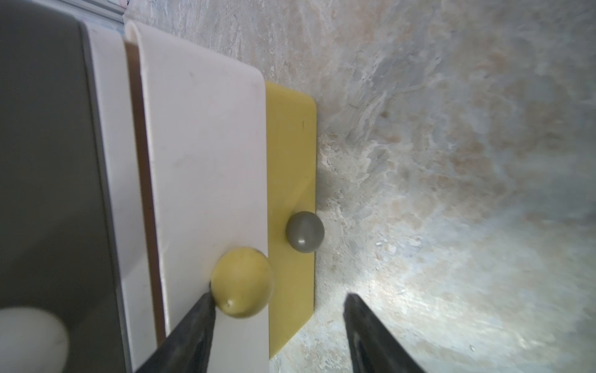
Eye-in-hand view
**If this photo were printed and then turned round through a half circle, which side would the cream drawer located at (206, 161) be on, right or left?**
right

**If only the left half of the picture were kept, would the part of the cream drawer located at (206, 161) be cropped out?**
no

